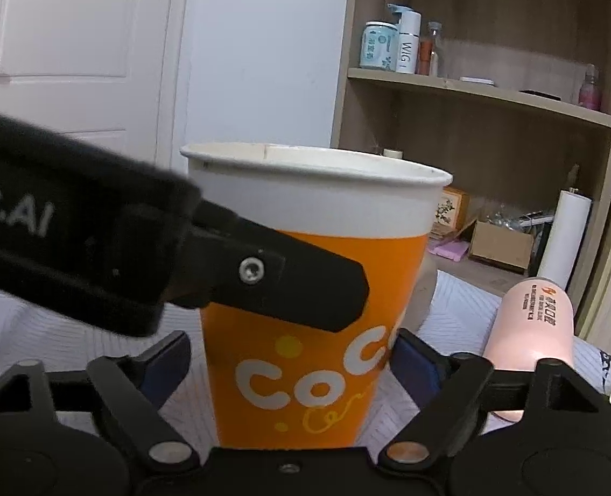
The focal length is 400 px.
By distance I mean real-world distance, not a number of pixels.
The distance from the spot at pixel (215, 168) to the spot at pixel (433, 436) is 2.8 in.
The camera is separated from the spot at pixel (141, 17) by 44.7 in.
In this image, the depth of the spot at pixel (422, 285) is roughly 9.9 in.
Between the spot at pixel (422, 285) and the spot at pixel (505, 169), the distance is 27.3 in.
The depth of the spot at pixel (436, 254) is 28.5 in.
